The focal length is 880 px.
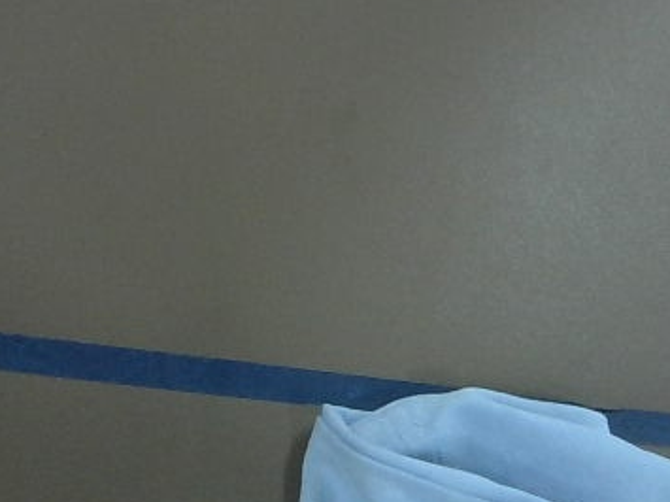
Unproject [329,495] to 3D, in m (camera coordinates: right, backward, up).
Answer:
(-0.001, -0.225, -0.062)

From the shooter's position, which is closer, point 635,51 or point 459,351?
point 459,351

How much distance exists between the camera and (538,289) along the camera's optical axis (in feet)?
0.86

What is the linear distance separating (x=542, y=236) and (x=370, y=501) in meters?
0.10

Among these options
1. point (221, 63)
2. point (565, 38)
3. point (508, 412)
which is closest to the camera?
point (508, 412)

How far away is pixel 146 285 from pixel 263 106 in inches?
2.67

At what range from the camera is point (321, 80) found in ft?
0.91

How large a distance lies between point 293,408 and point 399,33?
130mm

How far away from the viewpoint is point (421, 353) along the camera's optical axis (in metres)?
0.25

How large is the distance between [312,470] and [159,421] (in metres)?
0.04

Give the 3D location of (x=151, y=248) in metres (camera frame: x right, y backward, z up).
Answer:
(-0.052, -0.250, 0.001)

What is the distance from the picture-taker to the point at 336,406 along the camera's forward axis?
239mm

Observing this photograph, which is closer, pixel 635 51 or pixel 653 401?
pixel 653 401

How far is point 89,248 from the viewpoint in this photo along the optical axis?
0.811 feet

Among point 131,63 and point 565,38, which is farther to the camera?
point 565,38

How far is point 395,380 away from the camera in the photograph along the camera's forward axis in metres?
0.25

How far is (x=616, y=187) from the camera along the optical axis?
28.0cm

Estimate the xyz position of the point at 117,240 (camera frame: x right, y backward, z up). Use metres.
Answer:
(-0.061, -0.249, 0.003)

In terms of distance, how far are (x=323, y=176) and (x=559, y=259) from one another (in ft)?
0.25

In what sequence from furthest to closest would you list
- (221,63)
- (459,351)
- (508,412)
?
(221,63)
(459,351)
(508,412)

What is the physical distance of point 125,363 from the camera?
23.6cm

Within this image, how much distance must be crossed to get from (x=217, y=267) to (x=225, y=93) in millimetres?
58

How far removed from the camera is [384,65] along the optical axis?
0.933 ft
